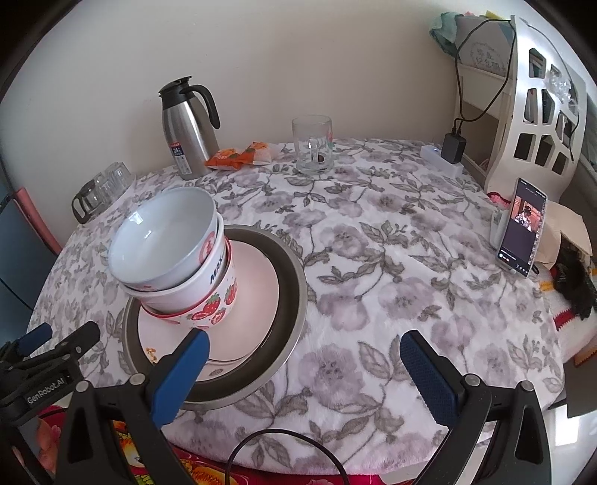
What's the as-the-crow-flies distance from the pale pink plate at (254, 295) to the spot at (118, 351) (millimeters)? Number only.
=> 261
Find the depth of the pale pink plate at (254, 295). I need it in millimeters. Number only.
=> 234
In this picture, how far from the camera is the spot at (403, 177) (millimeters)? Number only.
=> 424
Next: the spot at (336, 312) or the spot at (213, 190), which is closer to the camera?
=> spot at (336, 312)
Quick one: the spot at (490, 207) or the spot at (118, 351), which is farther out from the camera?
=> spot at (490, 207)
